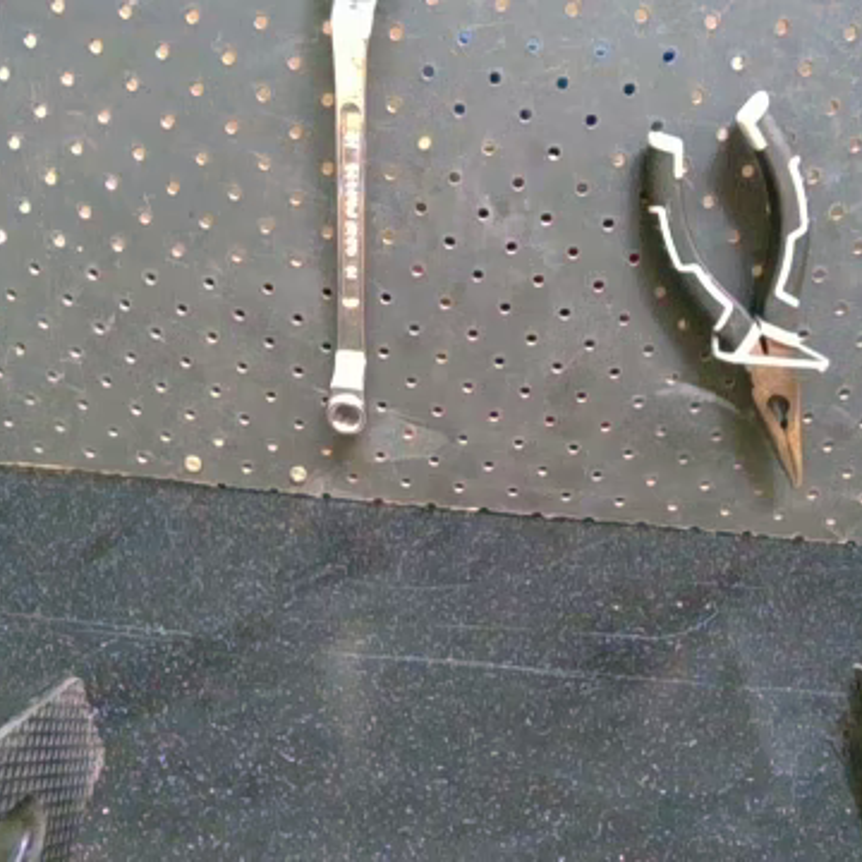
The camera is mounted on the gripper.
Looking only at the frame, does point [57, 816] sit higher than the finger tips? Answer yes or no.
No

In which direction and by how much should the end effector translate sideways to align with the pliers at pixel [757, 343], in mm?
Right: 112 mm

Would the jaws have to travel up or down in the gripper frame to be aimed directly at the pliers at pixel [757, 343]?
Down

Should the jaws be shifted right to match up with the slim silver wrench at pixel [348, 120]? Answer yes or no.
No

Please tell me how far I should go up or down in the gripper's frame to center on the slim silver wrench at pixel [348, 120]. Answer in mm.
Up: 48 mm

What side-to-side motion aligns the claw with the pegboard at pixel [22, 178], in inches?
Left: 7.7 in

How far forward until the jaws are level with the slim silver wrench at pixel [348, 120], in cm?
24.7 cm

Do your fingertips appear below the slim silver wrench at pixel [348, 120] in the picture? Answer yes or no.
Yes

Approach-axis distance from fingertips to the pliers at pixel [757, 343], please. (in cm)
24.0 cm

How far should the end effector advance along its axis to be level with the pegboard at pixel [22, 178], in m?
0.255 m

